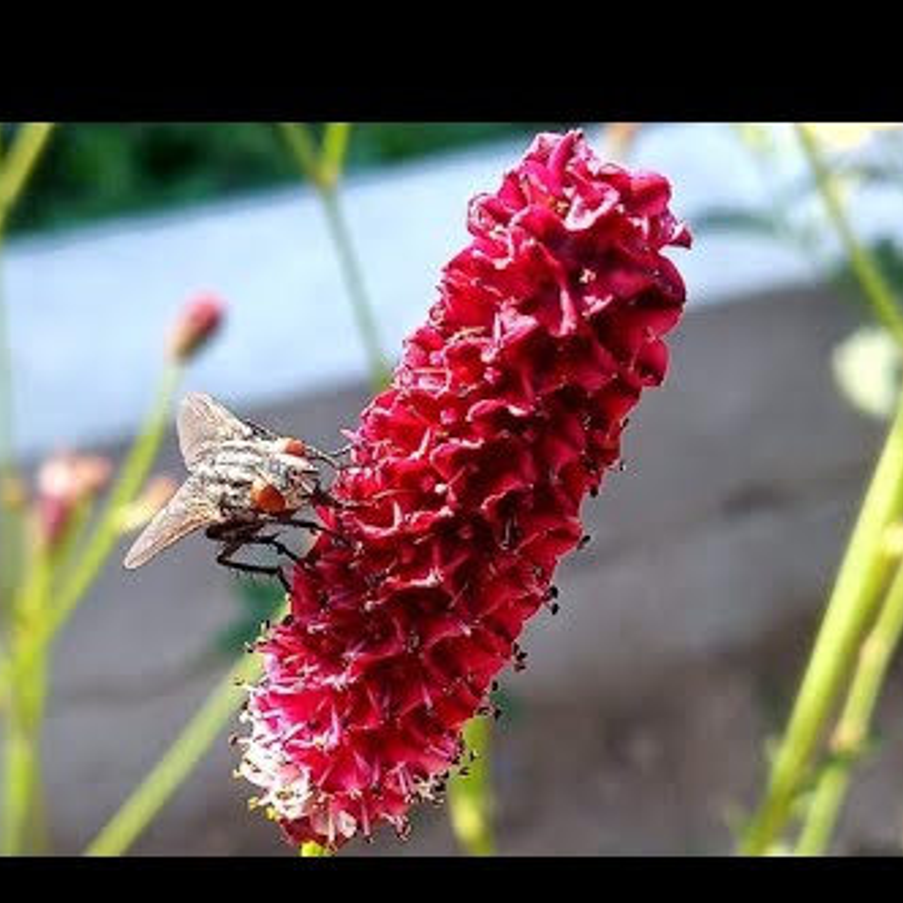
the red flower, width
In mm, please. 9 millimeters
I'm wondering how far the fly seen at (x=235, y=488) is from the red flower seen at (x=463, y=490). In mm, please. 10 millimeters
